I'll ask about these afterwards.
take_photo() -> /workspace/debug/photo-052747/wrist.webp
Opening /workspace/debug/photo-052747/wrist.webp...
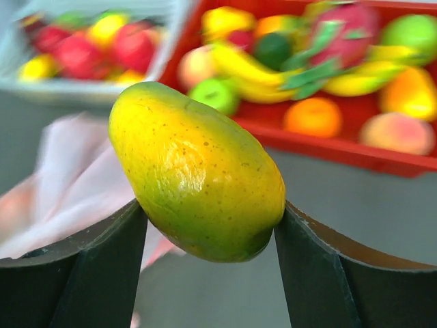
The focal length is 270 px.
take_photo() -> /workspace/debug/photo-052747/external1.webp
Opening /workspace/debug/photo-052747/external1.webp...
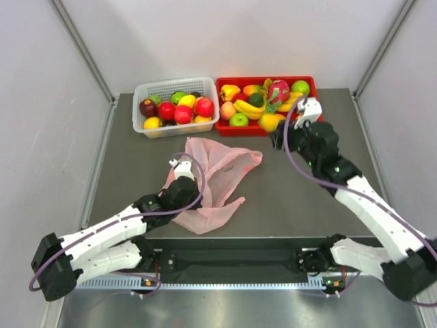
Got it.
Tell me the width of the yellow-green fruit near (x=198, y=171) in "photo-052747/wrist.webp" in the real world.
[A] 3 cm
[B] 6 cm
[B] 6 cm
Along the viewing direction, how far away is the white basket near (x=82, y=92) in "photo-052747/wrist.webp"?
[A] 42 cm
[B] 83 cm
[A] 42 cm
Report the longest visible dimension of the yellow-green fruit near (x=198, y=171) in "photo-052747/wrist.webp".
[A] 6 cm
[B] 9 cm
[B] 9 cm
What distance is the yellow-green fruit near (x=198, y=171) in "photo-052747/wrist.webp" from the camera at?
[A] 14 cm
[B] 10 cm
[B] 10 cm
